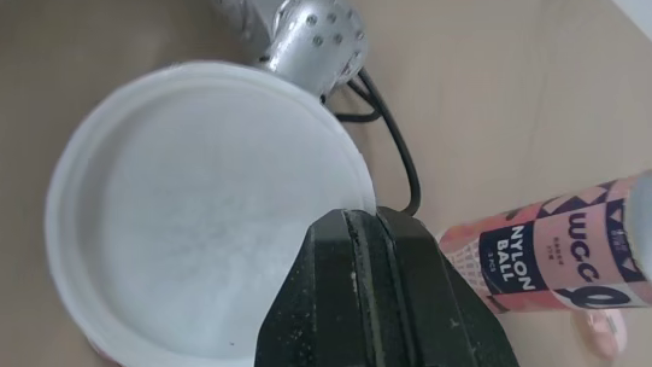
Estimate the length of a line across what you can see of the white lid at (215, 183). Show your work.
True span: about 6.7 cm
Endpoints: (101, 348), (286, 82)
Span in pixels = sqrt((286 - 101)^2 + (348 - 82)^2) = 324 px
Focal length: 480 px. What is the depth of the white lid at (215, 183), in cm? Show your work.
Depth = focal length * true span / span in pixels = 480 * 6.7 / 324 = 9.9 cm
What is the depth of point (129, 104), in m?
0.101
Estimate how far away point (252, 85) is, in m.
0.108
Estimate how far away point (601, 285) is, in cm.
23.2
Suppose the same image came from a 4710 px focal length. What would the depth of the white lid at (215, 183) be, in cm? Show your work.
Depth = focal length * true span / span in pixels = 4710 * 6.7 / 324 = 97.4 cm
